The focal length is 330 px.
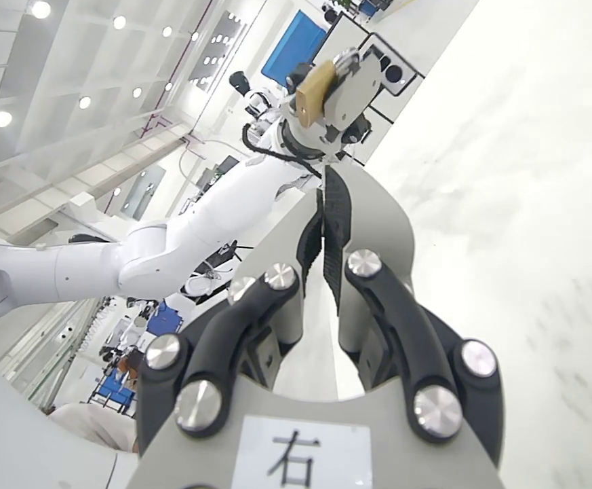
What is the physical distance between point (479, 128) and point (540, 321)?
0.22m

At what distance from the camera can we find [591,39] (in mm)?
227

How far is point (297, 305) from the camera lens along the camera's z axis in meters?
0.09

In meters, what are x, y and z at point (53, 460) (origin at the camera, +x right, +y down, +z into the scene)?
(-0.256, 0.230, 0.373)

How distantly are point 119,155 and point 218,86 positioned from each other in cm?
211.0

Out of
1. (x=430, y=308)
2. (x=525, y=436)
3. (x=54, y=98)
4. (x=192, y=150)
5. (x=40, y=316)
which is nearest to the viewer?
(x=525, y=436)

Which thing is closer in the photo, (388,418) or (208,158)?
(388,418)

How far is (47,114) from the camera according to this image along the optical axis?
398.7 centimetres

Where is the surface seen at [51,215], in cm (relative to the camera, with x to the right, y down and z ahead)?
(-337.1, -38.8, 453.6)

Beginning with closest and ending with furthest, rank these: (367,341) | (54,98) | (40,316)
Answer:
(367,341), (54,98), (40,316)

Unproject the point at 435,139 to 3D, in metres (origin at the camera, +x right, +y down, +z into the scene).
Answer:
(0.188, -0.136, 0.403)

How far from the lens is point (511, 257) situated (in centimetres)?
22.6

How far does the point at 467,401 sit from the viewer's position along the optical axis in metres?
0.07

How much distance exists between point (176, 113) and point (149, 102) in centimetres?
52.3

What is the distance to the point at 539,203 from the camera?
0.22 metres

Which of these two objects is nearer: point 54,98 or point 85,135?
point 54,98

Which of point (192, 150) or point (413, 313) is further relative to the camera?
point (192, 150)

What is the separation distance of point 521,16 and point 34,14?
4510 mm

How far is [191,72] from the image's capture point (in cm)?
533.6

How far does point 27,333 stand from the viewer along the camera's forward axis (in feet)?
15.05

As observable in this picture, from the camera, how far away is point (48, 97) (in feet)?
12.57

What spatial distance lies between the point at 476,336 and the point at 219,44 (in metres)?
6.22

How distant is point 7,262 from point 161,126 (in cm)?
597.1
